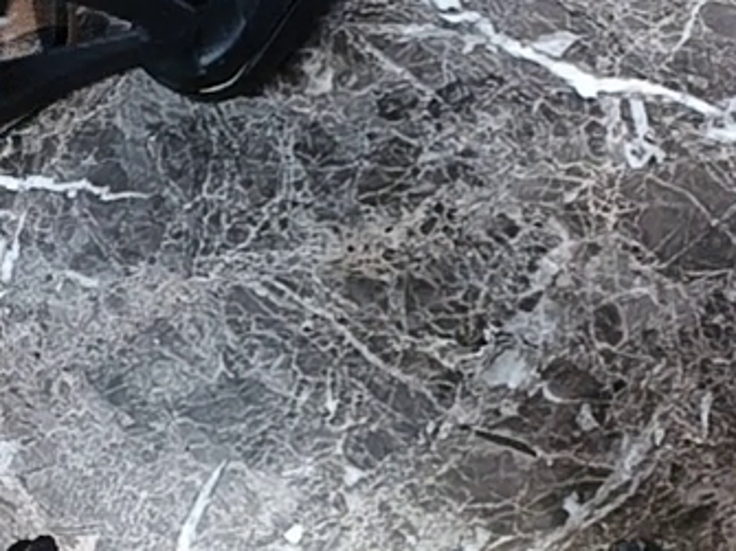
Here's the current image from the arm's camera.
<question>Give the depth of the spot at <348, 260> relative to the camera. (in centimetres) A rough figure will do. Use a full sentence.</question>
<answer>In this image, the depth of the spot at <348, 260> is roughly 22 cm.</answer>
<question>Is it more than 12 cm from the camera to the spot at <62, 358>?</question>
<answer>Yes</answer>
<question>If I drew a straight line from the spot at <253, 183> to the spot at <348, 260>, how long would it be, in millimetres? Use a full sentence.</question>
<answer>The straight-line distance between the spot at <253, 183> and the spot at <348, 260> is 43 mm.</answer>
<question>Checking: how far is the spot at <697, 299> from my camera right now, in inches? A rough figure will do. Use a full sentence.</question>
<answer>Relative to the camera, the spot at <697, 299> sits at a depth of 7 in.</answer>
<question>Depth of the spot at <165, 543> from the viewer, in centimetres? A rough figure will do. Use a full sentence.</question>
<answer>Along the camera's viewing axis, the spot at <165, 543> is 22 cm out.</answer>
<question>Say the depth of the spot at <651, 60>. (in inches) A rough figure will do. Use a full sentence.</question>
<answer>The depth of the spot at <651, 60> is 8 in.</answer>
